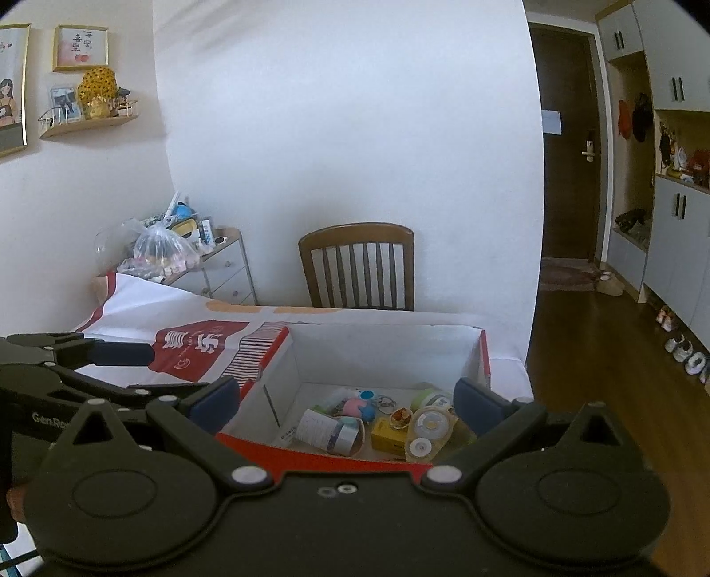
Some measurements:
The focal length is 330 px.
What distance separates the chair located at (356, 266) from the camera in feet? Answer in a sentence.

I'd estimate 4.5 feet.

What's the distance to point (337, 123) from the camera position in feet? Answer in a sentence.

It's about 3.6 feet away.

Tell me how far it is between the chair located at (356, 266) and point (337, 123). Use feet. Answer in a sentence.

It comes to 1.9 feet.

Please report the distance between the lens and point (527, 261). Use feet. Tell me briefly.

3.9 feet from the camera.

